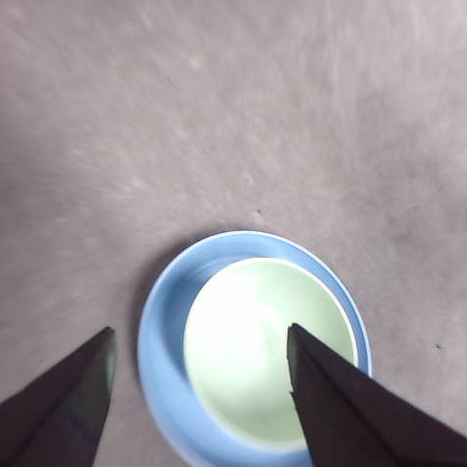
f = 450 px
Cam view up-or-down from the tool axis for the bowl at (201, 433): down
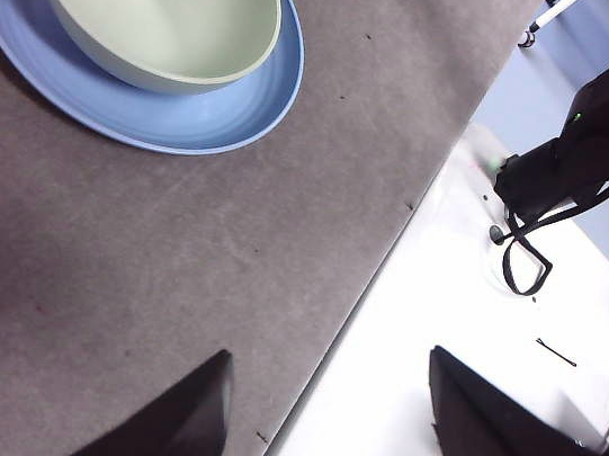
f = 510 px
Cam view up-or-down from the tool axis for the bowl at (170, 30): up
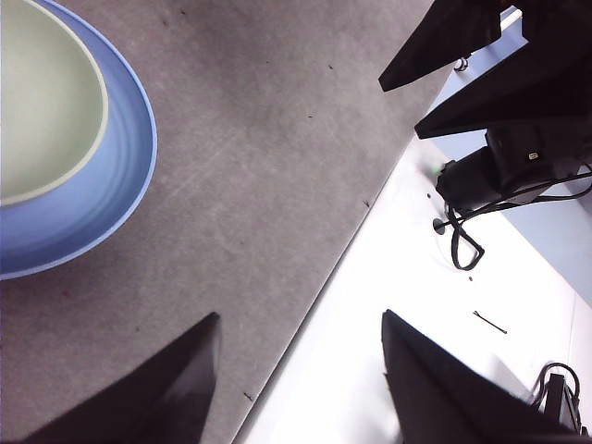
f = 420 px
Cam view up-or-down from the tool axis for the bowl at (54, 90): up
